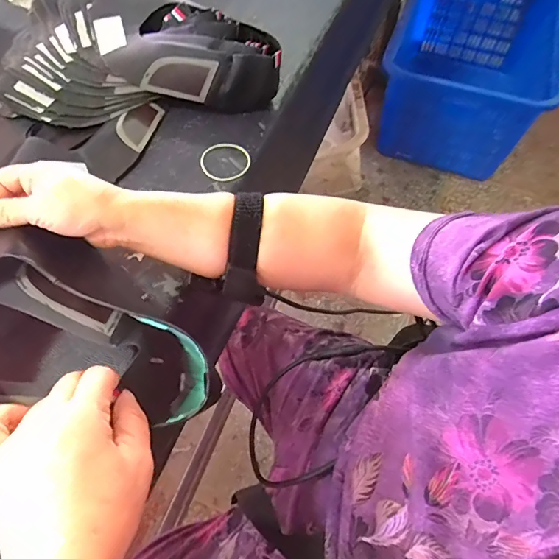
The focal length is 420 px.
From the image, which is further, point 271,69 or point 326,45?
point 326,45

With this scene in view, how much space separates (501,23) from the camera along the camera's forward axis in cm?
130.0

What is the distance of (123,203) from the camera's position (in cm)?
28.3

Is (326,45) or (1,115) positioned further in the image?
(326,45)

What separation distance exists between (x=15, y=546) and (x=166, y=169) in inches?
12.91

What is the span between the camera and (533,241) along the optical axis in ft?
0.695

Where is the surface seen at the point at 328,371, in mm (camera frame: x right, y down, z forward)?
(56, 105, 491)

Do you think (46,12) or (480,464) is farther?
(46,12)

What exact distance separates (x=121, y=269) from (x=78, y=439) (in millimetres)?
185

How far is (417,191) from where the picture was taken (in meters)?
1.251

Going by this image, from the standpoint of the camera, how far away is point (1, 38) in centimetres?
55.3

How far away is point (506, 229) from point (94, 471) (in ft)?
0.800

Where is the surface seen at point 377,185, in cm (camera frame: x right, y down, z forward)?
(30.1, -29.0, 126.9)

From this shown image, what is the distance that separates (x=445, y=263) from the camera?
247 mm

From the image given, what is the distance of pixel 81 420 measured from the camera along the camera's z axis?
0.705ft

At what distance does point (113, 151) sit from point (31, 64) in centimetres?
14.9

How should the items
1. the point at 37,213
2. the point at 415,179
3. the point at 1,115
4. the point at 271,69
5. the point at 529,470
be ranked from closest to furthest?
the point at 529,470 < the point at 37,213 < the point at 271,69 < the point at 1,115 < the point at 415,179

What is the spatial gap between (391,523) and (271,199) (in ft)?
0.711

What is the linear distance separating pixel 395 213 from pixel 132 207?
0.187 metres

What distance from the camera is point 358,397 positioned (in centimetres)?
41.8

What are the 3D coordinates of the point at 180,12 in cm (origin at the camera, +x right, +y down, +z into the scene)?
(-10.8, -29.0, 43.7)

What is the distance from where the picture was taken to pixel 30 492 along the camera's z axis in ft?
0.658

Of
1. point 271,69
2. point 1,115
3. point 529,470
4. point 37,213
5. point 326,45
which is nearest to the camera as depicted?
point 529,470
